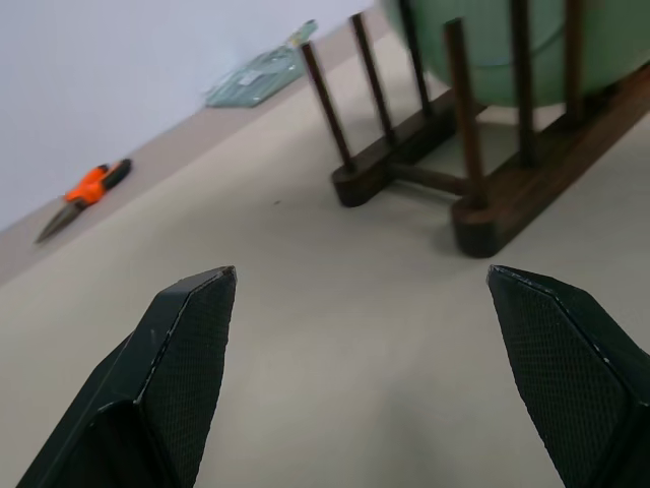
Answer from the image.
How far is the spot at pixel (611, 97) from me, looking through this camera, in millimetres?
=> about 215 mm
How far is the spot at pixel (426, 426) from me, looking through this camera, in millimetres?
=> about 126 mm
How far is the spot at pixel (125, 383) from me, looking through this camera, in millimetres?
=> about 59 mm
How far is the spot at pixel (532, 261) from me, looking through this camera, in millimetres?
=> about 170 mm
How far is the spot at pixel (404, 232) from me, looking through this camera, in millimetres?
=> about 214 mm
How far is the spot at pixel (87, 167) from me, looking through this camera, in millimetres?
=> about 556 mm
